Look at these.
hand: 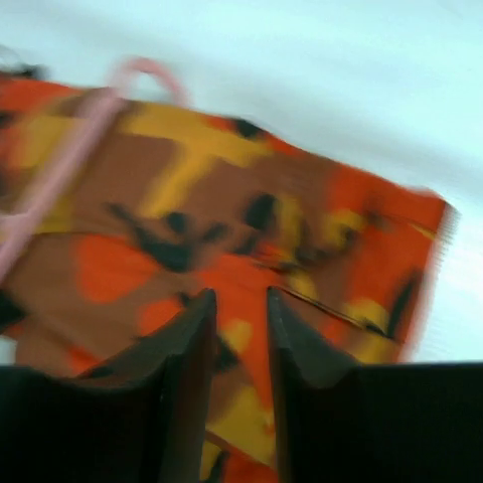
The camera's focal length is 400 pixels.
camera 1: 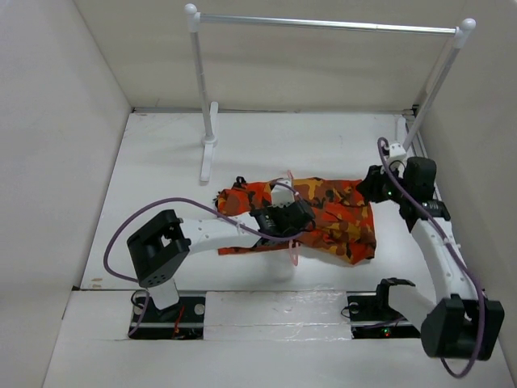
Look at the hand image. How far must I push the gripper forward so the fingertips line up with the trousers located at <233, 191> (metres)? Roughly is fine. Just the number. 0.11
